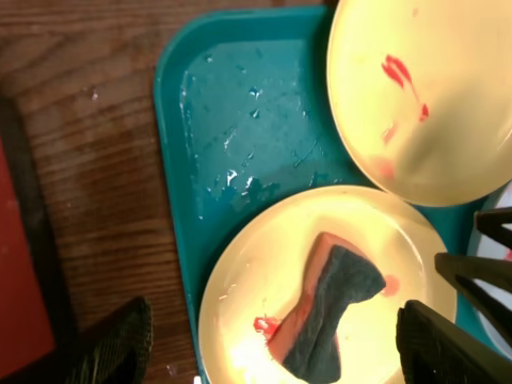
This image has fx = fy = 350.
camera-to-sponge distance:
8.8 inches
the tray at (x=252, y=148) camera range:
9.1 inches
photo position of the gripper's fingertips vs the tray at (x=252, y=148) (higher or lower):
lower
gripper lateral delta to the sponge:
right: 1.7 inches
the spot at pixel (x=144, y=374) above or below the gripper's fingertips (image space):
below
